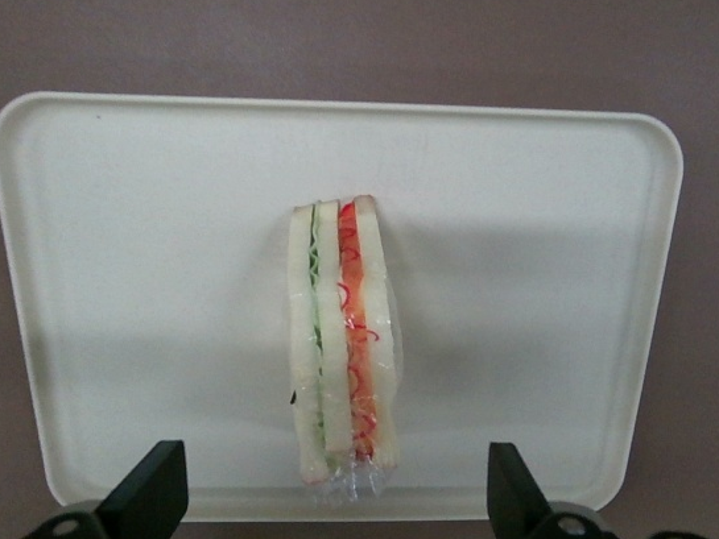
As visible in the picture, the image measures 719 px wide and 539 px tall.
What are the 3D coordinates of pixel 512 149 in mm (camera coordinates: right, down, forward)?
(88, -69, 291)

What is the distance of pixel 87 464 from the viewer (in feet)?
1.11

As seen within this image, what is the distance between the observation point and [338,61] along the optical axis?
280 millimetres

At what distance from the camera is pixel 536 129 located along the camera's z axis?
28.8 cm

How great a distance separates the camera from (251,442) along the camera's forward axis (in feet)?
1.10

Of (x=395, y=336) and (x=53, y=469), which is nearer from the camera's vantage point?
(x=395, y=336)

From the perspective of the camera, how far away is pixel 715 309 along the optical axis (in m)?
0.32

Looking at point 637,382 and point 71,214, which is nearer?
point 71,214

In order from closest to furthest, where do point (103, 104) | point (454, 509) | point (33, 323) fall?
point (103, 104)
point (33, 323)
point (454, 509)

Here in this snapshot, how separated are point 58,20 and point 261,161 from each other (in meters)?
0.12

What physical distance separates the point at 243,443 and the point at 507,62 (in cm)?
28.2

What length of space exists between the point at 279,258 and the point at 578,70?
0.20 meters

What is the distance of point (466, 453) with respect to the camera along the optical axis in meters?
0.34

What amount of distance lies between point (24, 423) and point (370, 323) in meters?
0.24

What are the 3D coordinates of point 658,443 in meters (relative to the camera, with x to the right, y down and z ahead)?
(0.207, 0.120, 0.340)

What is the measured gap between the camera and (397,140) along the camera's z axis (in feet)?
0.95

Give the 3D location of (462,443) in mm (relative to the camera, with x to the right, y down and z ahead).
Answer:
(69, 117, 337)

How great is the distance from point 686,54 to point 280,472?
13.89 inches

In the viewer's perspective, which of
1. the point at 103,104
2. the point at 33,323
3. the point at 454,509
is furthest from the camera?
the point at 454,509

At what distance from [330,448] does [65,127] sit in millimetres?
223

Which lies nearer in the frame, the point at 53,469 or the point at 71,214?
the point at 71,214

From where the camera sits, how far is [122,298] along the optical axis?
0.31 m

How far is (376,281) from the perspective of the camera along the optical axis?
25.9cm
